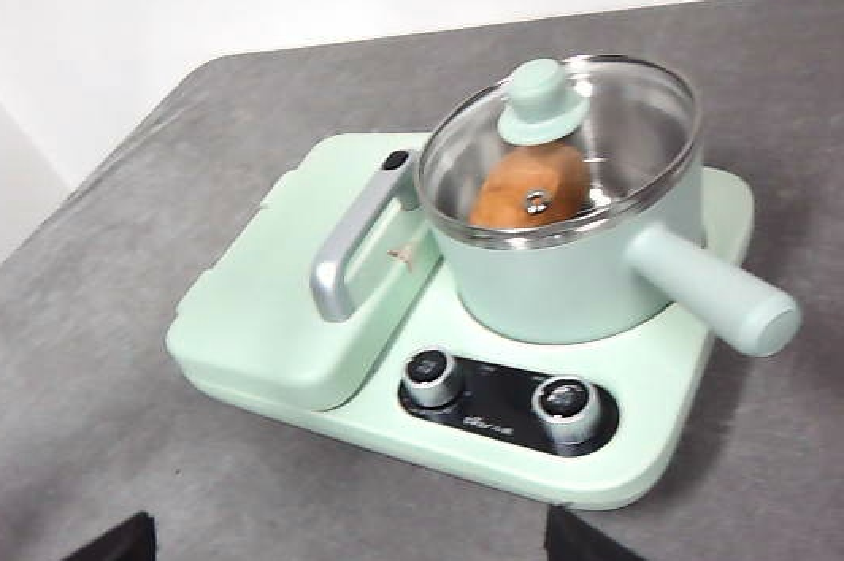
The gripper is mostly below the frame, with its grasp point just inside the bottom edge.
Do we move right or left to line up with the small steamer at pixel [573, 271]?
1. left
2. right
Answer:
2.
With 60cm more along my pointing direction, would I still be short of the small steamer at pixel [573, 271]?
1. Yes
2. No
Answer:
2.
